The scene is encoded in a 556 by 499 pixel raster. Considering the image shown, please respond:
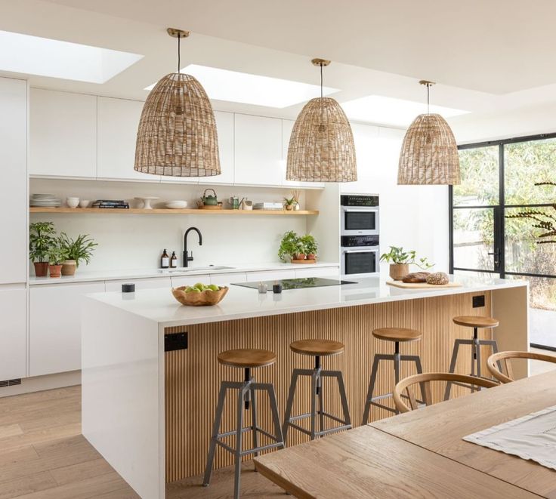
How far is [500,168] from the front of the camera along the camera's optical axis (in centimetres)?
657

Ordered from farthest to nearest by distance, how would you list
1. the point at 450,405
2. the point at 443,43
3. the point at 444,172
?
the point at 444,172
the point at 443,43
the point at 450,405

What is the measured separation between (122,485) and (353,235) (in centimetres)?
412

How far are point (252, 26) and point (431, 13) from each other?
90cm

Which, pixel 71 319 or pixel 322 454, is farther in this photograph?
pixel 71 319

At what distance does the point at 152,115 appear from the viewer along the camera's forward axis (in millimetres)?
2863

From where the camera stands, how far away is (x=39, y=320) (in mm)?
4609

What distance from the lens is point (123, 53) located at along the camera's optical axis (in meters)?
4.34

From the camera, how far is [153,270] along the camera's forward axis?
18.2ft

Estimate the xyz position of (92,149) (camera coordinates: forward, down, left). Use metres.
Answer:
(5.05, -0.90, 1.67)

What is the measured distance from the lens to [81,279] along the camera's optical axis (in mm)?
4773

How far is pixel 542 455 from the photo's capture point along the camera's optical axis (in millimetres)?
1496

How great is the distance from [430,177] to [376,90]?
128 cm

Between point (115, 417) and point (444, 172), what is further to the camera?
point (444, 172)

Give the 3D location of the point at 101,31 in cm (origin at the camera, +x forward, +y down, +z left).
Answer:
(344, -134, 108)

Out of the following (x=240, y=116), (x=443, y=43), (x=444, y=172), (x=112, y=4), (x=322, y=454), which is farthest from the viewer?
(x=240, y=116)

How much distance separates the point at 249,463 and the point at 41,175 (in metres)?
3.08

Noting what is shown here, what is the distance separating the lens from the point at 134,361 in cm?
281

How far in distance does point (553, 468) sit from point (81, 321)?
2876 millimetres

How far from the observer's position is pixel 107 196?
18.1ft

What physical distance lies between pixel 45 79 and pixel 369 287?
10.0 ft

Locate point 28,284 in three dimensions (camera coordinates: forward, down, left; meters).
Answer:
(4.56, 0.29, 2.03)
